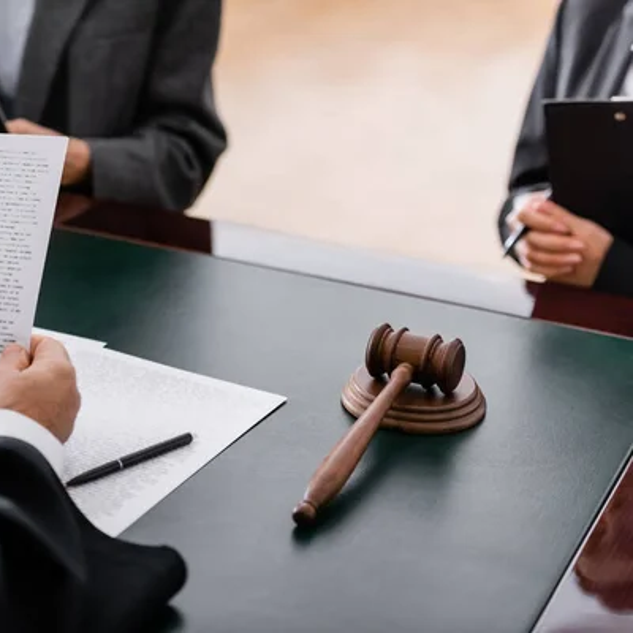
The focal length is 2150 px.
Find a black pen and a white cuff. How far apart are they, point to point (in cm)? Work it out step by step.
Black pen: pixel (132, 459), depth ≈ 191.6 cm
White cuff: pixel (15, 431), depth ≈ 174.5 cm
Difference across the image ≈ 9.9 cm
Depth difference = 191.6 − 174.5 = 17.1 cm
Straight-line distance = √(difference across the image² + depth difference²) = √(9.9² + 17.1²) = 19.8 cm
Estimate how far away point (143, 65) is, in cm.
288.1
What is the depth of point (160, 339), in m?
2.17
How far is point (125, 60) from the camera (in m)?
2.86
